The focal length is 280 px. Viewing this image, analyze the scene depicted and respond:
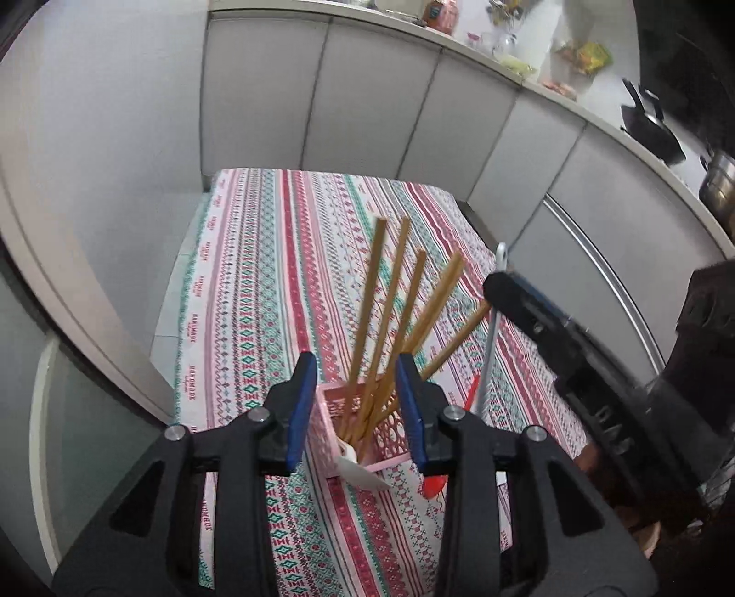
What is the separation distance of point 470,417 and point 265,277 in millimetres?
355

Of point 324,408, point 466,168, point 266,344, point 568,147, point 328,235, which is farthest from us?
point 466,168

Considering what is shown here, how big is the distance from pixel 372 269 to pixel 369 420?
132 millimetres

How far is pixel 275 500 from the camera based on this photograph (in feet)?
0.676

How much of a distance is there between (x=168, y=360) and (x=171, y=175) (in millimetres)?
484

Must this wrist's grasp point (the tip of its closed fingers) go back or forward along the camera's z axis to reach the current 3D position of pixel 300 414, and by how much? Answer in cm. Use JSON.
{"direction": "back", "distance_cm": 4.7}

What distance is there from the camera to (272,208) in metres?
0.491

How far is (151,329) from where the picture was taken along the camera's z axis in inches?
21.92

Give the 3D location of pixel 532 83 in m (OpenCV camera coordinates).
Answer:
(0.732, -0.859, 0.756)

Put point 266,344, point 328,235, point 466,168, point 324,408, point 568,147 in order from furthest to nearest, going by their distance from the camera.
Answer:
point 466,168 → point 568,147 → point 328,235 → point 266,344 → point 324,408

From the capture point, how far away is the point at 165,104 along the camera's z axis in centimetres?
44.5

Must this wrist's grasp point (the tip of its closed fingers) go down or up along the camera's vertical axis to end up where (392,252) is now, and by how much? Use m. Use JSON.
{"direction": "up", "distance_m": 0.102}

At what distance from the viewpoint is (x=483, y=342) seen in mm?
404

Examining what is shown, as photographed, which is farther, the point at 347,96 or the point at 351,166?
the point at 351,166

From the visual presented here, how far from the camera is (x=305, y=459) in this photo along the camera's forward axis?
243 millimetres

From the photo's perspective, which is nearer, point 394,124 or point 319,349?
point 319,349

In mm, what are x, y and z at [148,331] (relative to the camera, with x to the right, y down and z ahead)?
(-493, 97, 538)

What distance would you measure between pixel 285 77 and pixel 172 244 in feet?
2.093

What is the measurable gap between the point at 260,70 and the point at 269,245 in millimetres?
698

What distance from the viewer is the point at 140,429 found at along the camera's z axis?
27.0 centimetres

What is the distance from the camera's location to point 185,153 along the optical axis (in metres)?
0.679

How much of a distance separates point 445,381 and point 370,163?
955mm

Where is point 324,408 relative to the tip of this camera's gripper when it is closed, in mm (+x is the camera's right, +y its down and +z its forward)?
(-22, 50, 61)

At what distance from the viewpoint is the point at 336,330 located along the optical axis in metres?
0.356

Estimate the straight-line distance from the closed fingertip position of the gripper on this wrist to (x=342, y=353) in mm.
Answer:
212

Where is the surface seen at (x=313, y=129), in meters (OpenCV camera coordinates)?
(-0.148, -0.579, 0.893)

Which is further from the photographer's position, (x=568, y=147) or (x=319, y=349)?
(x=568, y=147)
